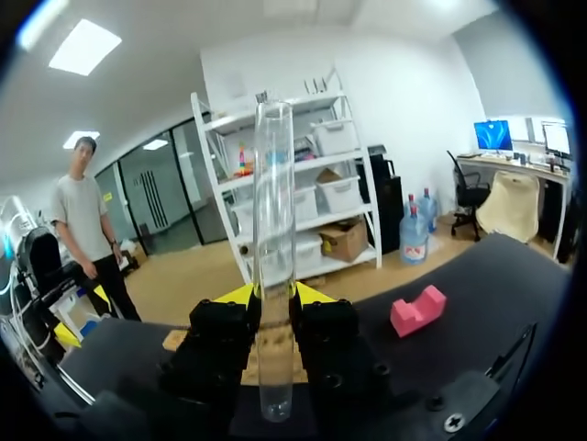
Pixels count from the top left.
> camera to point 206,285 longer than camera to point 353,220?
yes
> Range to point 315,249, in m? Answer in a sentence.
Along the camera's viewing axis, point 315,249 is 1.48 metres out.
> From the viewpoint of this shot, is point 249,135 under 0.9 metres away?
no
> Say which is more distant from the camera: point 130,249 or point 415,85. Answer in a sentence.
Out of point 130,249 and point 415,85, the one further from the camera is point 130,249.
